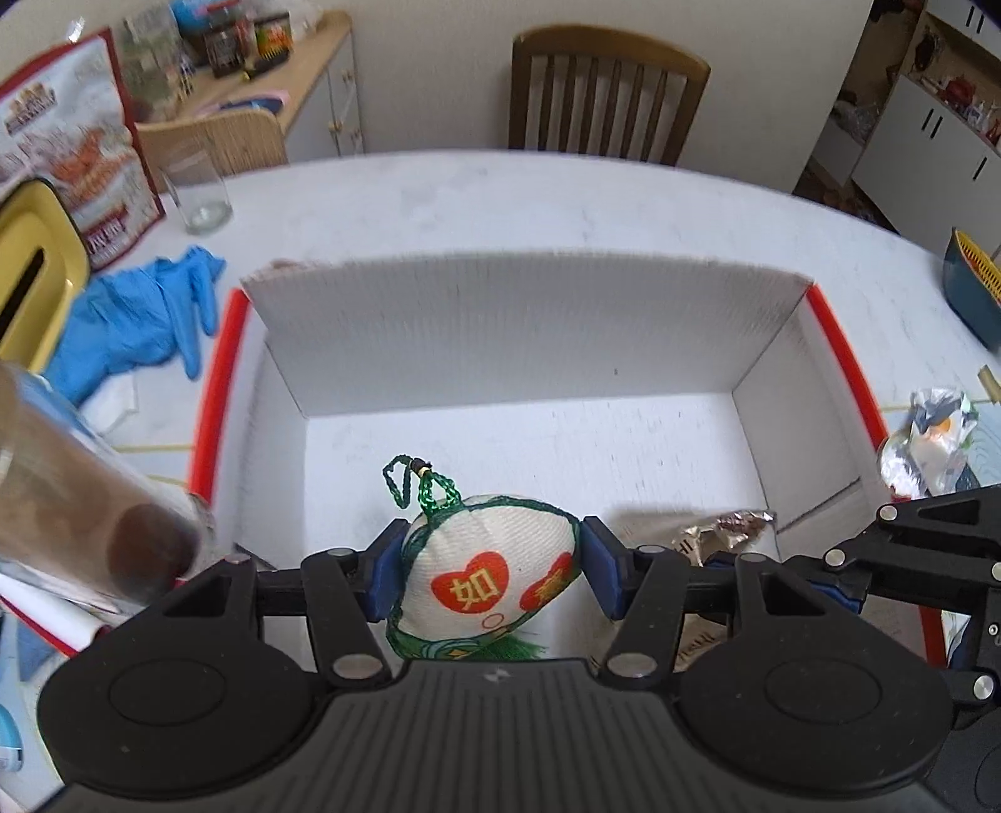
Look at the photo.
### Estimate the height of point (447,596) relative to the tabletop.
105 mm

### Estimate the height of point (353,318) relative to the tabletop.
80 mm

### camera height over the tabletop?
235 mm

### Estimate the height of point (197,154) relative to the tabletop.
79 mm

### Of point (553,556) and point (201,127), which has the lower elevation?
point (201,127)

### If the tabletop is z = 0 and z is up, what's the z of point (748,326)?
67 mm

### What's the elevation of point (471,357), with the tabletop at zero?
44 mm

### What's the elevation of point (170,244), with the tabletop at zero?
0 mm

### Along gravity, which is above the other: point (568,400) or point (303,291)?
point (303,291)

